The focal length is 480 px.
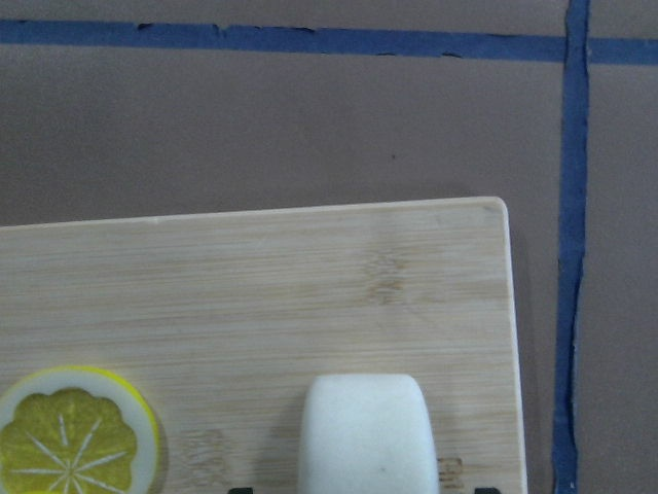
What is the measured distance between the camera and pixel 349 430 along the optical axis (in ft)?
0.417

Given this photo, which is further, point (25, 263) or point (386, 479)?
point (25, 263)

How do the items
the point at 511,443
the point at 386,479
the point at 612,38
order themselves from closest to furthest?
the point at 386,479 < the point at 511,443 < the point at 612,38

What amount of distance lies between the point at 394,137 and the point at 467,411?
0.099m

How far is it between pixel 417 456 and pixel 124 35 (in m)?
0.178

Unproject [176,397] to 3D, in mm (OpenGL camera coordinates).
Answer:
(-51, -49, -160)

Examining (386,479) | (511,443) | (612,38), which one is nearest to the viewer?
(386,479)

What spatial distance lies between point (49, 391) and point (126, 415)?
0.027 meters

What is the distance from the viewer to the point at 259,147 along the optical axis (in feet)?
0.585

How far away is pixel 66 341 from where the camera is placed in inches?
6.39

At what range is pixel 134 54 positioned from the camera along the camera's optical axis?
18.1cm

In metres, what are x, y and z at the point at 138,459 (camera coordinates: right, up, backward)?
(-0.062, -0.068, -0.155)

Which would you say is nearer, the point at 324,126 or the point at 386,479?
the point at 386,479

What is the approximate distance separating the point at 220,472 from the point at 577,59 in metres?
0.193

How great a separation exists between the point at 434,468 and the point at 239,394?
6.7 cm

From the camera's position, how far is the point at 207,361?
0.160 m

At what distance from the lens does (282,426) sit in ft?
0.519

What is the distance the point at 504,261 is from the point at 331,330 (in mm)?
62

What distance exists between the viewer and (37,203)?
179mm

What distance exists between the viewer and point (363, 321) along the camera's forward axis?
0.159m

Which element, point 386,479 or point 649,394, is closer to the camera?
point 386,479

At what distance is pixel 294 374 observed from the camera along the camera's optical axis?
159mm

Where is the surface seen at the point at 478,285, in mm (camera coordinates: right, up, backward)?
(49, -12, -158)
